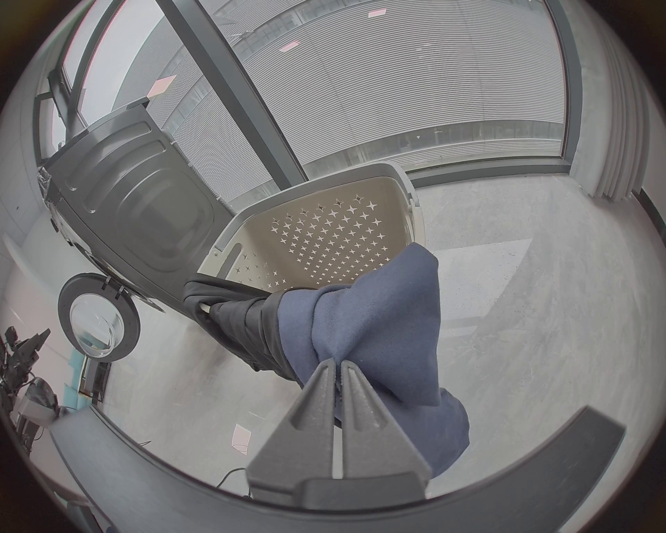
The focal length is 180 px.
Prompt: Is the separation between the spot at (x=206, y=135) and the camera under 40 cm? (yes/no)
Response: No

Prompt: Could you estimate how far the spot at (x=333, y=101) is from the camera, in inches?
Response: Approximately 22.6 in

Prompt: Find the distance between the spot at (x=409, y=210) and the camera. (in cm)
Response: Approximately 18.3 cm

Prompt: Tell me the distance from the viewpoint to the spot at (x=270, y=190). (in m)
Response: Approximately 0.954 m

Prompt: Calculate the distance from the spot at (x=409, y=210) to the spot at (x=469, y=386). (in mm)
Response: Approximately 395 mm

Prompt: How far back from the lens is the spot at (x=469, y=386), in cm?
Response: Approximately 28.3 cm

